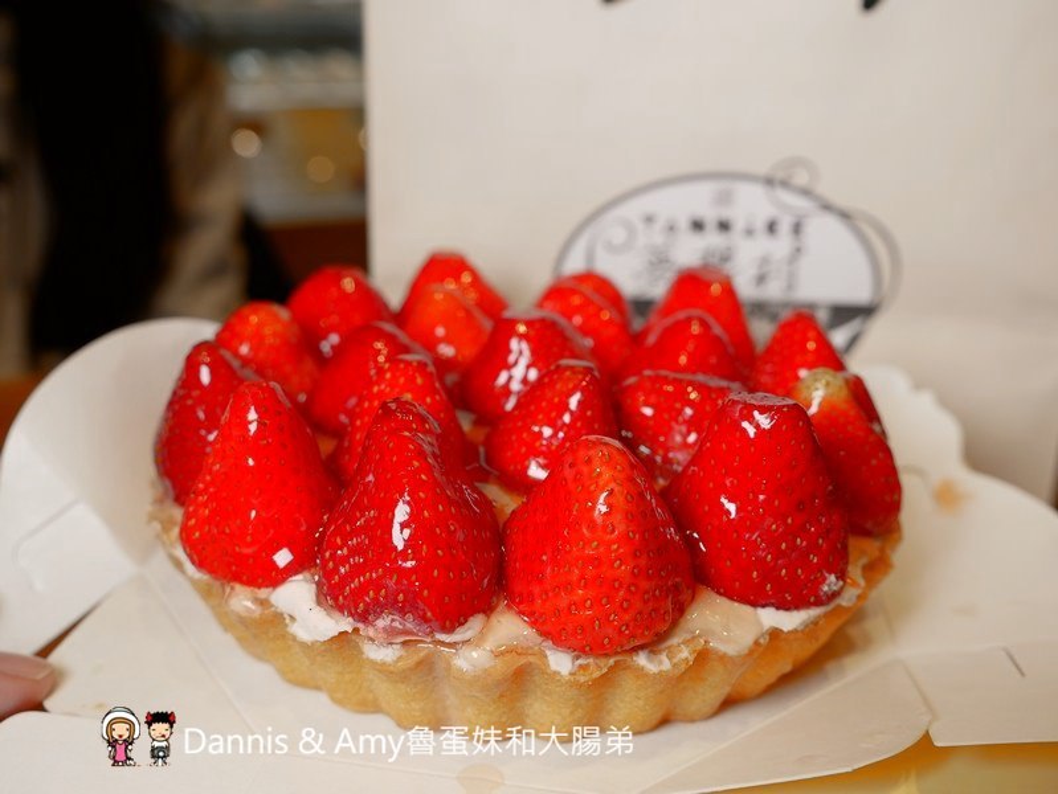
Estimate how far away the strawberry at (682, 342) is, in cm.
25.3
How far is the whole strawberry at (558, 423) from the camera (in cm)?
22.5
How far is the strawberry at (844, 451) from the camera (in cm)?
22.3
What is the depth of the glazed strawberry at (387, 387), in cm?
21.9
